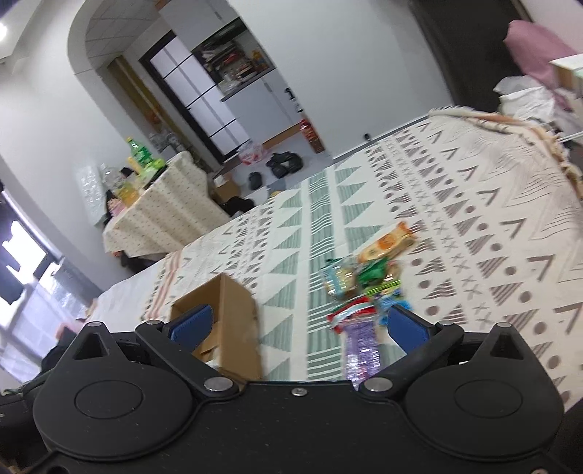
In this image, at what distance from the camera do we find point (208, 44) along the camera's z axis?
224.8cm

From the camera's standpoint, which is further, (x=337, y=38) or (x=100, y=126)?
(x=100, y=126)

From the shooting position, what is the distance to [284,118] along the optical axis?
2.69 meters

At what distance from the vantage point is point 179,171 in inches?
42.59

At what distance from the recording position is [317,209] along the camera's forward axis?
2.131 feet

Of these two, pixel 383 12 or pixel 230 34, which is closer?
pixel 383 12

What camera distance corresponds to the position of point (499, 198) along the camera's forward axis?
351mm

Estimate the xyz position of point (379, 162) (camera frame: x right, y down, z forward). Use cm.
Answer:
(19.7, -18.7, 62.7)

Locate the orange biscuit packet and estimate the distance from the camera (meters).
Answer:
[388,242], 0.415 meters

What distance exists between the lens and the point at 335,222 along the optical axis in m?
0.57

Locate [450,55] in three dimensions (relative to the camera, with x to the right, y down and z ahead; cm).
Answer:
(39.4, -47.5, 50.3)

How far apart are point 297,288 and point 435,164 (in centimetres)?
37.8

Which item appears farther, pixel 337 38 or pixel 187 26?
pixel 187 26

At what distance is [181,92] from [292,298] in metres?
3.44

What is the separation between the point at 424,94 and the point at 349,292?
1.57m

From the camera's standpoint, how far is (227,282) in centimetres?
44.9

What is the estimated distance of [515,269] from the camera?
0.27m

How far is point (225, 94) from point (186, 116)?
0.82m
